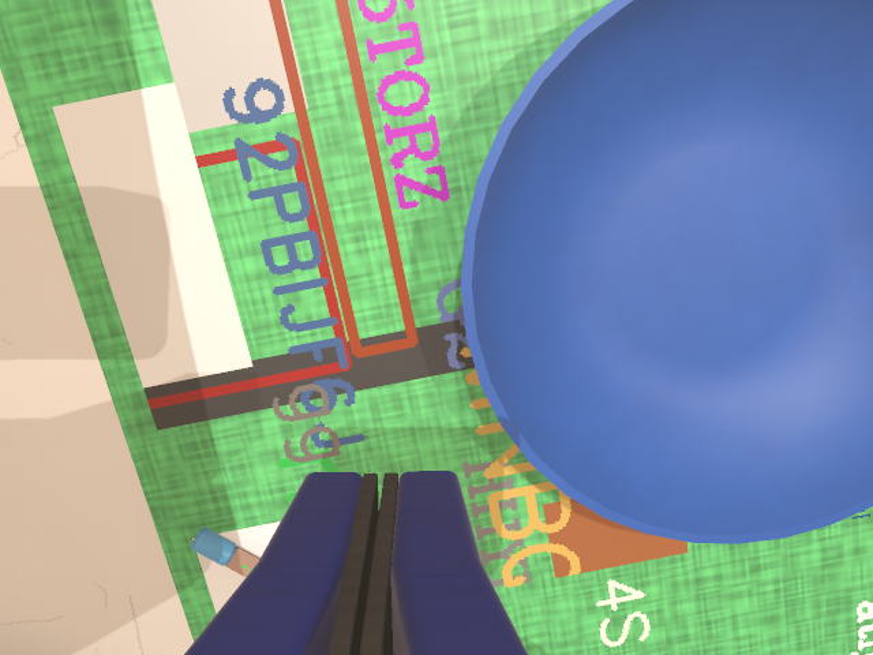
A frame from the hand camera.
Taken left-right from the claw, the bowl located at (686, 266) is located 89 millimeters right.
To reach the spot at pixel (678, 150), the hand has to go right.
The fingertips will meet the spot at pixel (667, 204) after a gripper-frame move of 81 millimeters right, 36 millimeters up and 129 millimeters forward.
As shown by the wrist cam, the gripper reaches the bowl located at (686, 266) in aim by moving up.
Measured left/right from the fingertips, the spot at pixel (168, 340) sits 79 millimeters left.
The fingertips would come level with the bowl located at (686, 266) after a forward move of 129 millimeters.
